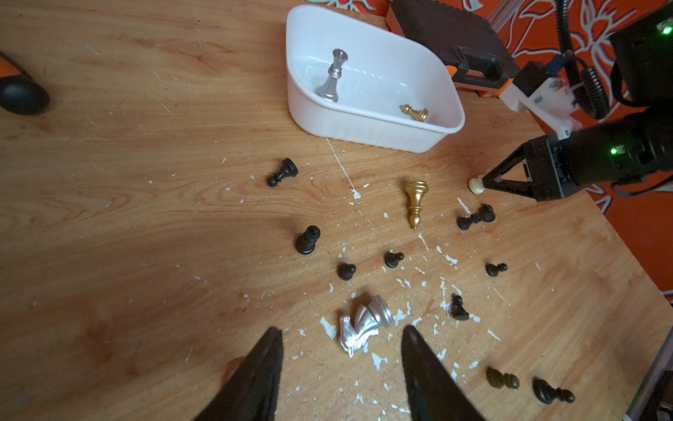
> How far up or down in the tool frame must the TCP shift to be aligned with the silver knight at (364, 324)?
down by 98 mm
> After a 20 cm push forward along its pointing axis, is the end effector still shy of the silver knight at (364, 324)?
no
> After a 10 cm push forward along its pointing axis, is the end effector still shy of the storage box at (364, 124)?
yes
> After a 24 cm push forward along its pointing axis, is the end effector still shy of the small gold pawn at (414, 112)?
yes
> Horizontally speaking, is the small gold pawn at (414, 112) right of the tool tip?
yes
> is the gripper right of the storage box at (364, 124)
no
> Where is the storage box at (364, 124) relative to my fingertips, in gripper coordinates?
right by 28 mm; up by 41 mm; forward by 225 mm
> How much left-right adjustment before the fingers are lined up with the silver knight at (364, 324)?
right by 21 mm
